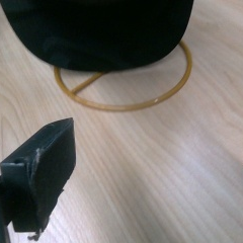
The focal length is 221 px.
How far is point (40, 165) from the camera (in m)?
0.067
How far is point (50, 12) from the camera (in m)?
0.192
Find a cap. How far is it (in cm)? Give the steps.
Position in the image: (98, 30)
Edge pixels: (17, 36), (182, 36)
Span in pixels = 182 − 17 = 165 px
True span ≈ 16.5 cm
Distance from the camera = focal length × true span / span in pixels = 221 × 16.5 / 165 = 22.1 cm
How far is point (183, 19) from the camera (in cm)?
22.3
